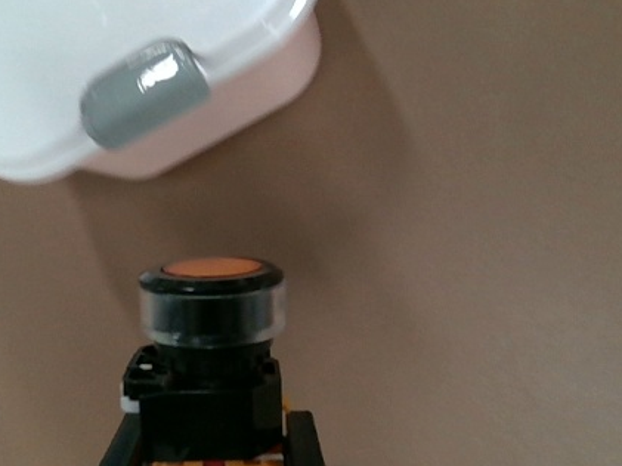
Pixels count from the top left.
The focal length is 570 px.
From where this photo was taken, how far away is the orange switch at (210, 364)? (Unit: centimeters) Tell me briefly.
Looking through the camera, the orange switch at (210, 364) is about 12.5 centimeters away.
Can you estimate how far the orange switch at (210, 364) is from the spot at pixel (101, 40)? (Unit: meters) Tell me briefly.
Going straight from the spot at pixel (101, 40) to the orange switch at (210, 364) covers 0.223 meters.
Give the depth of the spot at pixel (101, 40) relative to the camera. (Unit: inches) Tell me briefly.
The distance from the camera to the spot at pixel (101, 40) is 11.3 inches.
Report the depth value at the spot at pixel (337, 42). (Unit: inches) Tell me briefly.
From the lens, the spot at pixel (337, 42) is about 16.7 inches away.
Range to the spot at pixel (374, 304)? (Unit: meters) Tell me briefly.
The spot at pixel (374, 304) lies at roughly 0.400 meters from the camera.
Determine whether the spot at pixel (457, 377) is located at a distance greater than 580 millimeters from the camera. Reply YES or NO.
NO
